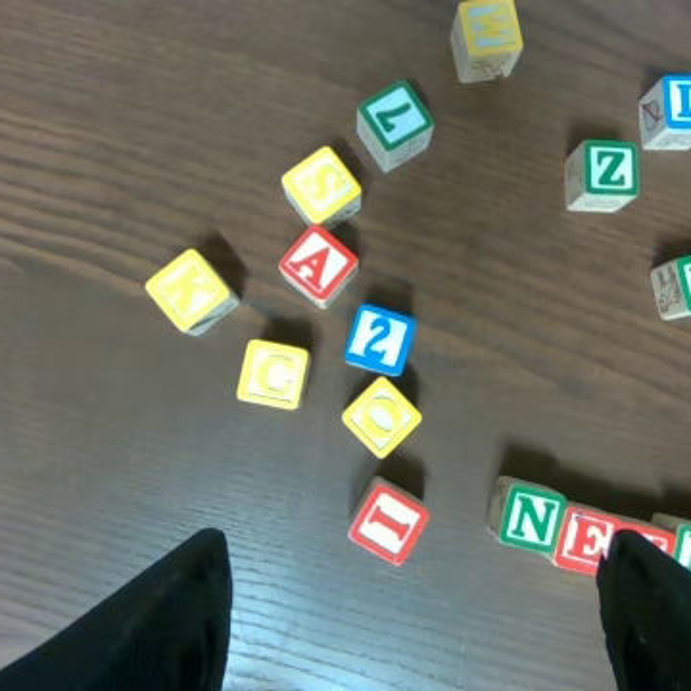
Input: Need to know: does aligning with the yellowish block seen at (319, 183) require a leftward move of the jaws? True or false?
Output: True
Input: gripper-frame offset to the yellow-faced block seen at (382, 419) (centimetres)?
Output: Move the gripper 1.4 cm to the left, 9.5 cm down and 18.9 cm forward.
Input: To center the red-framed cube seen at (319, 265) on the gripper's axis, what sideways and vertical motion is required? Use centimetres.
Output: The alignment correction needed for the red-framed cube seen at (319, 265) in the gripper frame is 4.5 cm to the left and 2.8 cm down.
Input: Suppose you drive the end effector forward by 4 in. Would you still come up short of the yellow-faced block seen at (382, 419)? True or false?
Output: True
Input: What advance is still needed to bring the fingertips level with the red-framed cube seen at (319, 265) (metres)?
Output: About 0.224 m.
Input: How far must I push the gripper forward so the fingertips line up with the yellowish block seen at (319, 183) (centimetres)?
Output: 24.6 cm from the fingertips.
